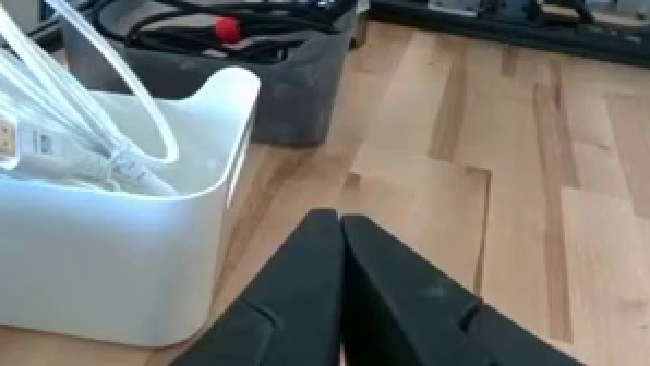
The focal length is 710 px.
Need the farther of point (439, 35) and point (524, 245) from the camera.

point (439, 35)

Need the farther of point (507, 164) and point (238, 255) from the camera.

point (507, 164)

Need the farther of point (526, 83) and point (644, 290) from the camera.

point (526, 83)

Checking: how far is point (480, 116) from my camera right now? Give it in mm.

449 millimetres

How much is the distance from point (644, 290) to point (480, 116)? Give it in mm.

160 millimetres

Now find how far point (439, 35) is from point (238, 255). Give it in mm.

310 millimetres

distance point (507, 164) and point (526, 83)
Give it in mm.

112 millimetres

